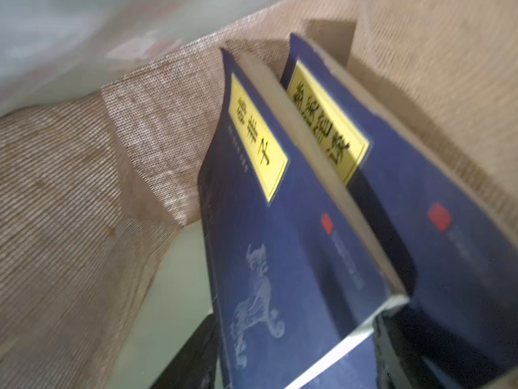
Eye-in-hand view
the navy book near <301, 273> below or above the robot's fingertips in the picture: Above.
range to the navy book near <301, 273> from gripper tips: 25 mm.
